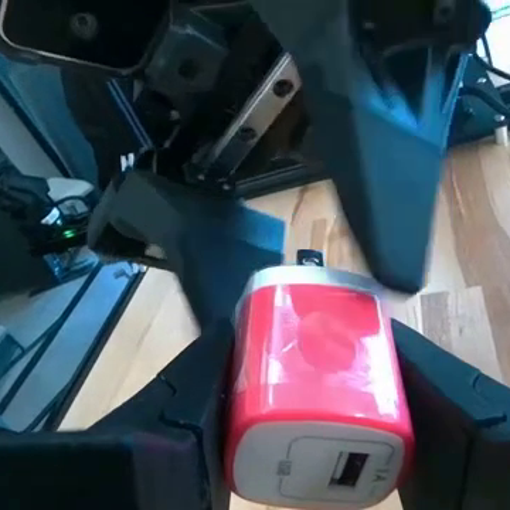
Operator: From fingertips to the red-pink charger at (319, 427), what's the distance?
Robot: 1.7 inches.
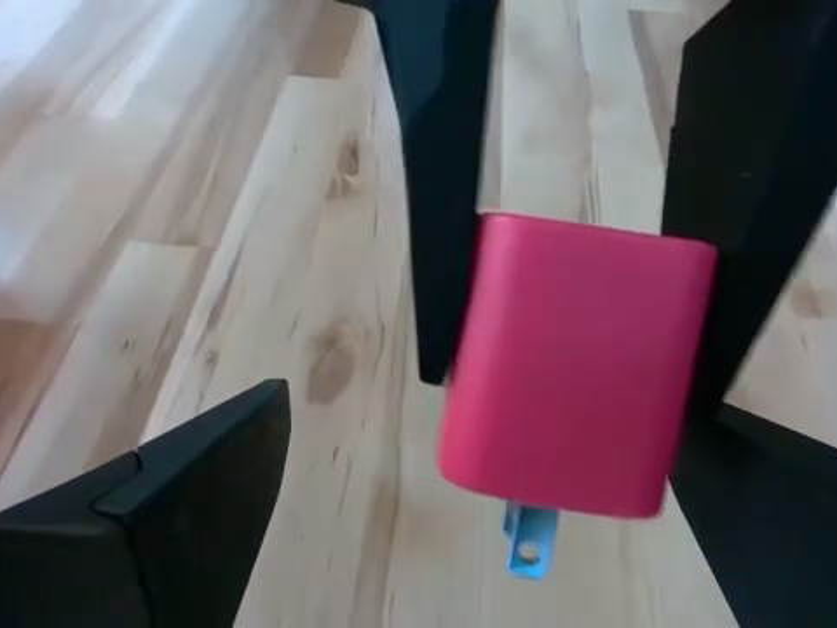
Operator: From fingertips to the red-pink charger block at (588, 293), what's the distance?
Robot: 1.8 inches.
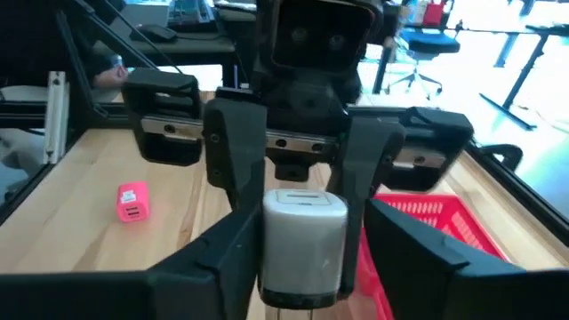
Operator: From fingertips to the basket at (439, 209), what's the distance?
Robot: 13.0 inches.
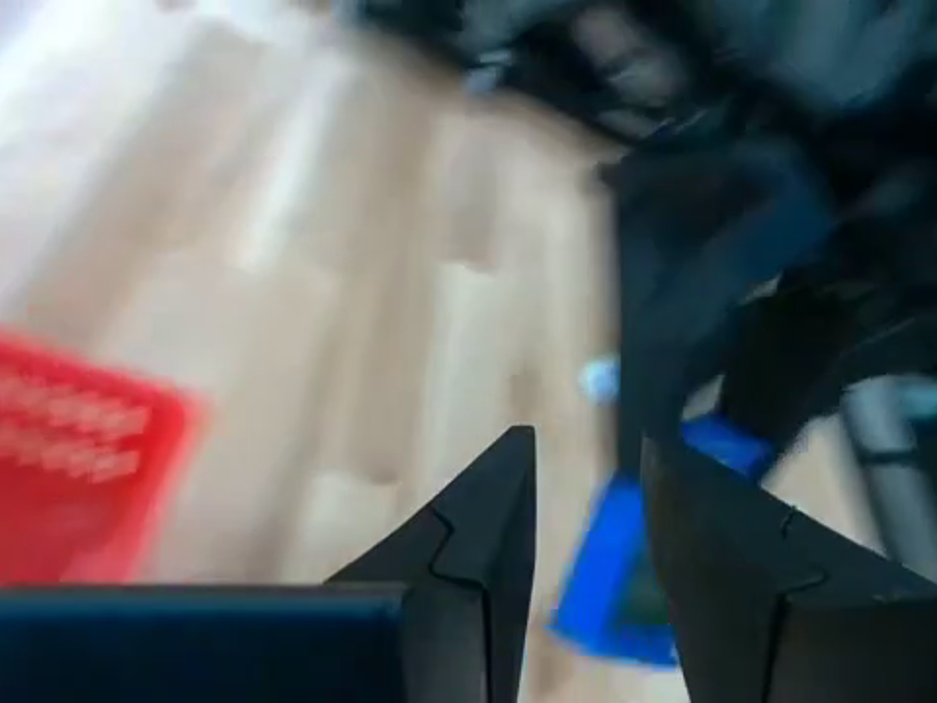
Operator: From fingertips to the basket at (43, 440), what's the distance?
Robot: 7.2 inches.
